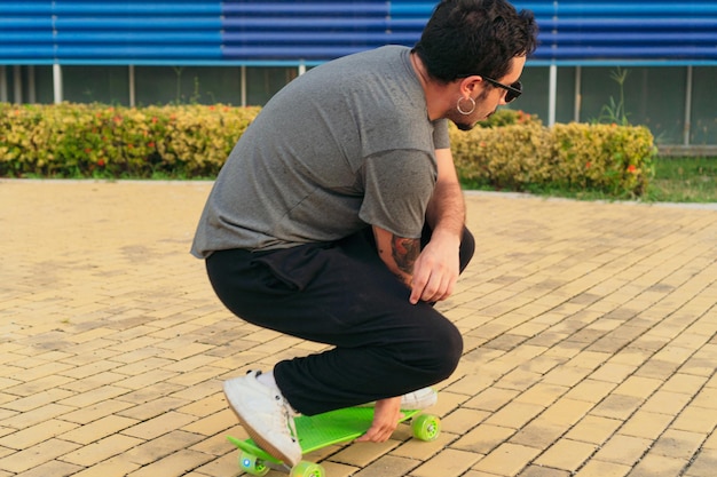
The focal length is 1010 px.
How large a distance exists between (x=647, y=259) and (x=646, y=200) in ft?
9.48

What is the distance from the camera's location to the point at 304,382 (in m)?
3.19

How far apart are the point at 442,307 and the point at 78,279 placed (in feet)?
7.50

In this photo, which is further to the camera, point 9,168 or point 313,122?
point 9,168

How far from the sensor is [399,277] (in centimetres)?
315

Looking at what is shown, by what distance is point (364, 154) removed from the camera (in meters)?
2.88

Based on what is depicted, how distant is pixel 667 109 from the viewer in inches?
543

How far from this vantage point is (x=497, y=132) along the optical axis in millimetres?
10141

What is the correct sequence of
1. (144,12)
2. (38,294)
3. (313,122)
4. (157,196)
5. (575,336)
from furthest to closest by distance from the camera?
(144,12), (157,196), (38,294), (575,336), (313,122)

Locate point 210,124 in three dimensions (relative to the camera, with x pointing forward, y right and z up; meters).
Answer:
(11.05, -1.62, 1.25)

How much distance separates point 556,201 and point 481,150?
986 mm

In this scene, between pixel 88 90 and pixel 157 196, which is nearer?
pixel 157 196

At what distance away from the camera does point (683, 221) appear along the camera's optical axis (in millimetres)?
8531

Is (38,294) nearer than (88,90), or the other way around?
(38,294)

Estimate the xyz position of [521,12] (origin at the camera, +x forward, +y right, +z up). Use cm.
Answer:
(300, 48, 67)

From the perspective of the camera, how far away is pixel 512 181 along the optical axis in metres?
10.4

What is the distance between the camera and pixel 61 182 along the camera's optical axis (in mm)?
10930

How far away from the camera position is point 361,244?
127 inches

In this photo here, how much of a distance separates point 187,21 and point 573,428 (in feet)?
35.6

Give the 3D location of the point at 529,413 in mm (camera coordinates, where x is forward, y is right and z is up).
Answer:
(3836, 648, -663)

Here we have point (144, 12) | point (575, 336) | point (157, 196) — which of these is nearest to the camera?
point (575, 336)

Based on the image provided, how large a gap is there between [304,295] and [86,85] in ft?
40.8

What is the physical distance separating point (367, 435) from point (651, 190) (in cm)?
741
